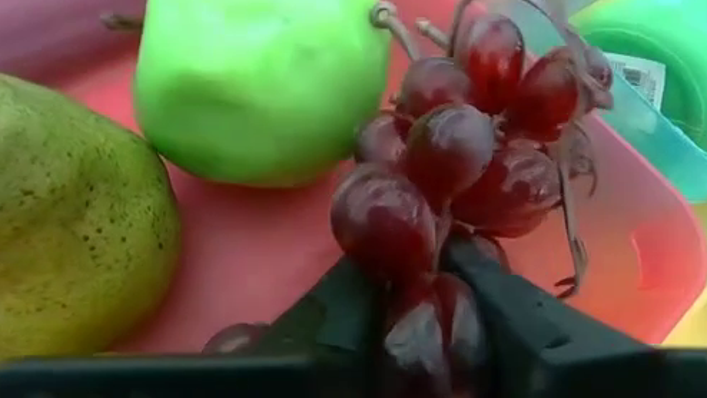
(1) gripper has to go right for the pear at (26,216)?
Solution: No.
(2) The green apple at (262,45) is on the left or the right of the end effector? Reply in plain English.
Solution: To line up with the green apple at (262,45), the gripper must shift left.
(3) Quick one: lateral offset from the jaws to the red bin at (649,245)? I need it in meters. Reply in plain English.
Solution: The off-center distance of the red bin at (649,245) from the gripper centerline is 0.059 meters to the right.
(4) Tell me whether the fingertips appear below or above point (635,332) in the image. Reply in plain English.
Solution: In the image, the fingertips are above point (635,332).
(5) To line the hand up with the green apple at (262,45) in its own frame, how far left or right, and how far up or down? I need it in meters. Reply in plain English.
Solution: The sideways and vertical offset from the gripper's axis to the green apple at (262,45) is 0.033 meters to the left and 0.046 meters up.
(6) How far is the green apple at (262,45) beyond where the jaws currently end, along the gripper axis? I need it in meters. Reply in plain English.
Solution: Along the gripper's pointing direction, the green apple at (262,45) lies ahead of the fingertips by 0.011 meters.
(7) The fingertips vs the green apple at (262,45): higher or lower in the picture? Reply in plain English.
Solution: In the picture, the fingertips appear lower than the green apple at (262,45).
